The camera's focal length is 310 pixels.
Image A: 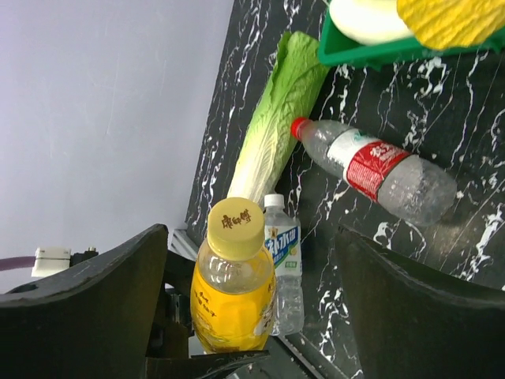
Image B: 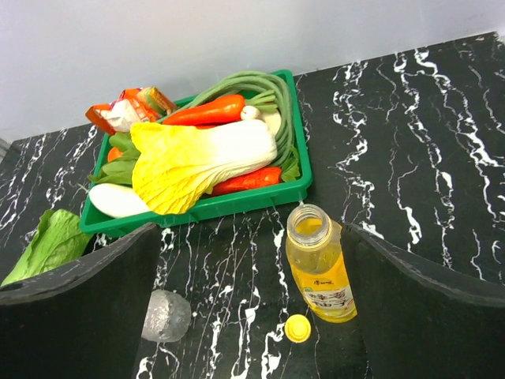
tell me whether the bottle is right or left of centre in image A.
right
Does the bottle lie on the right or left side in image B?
left
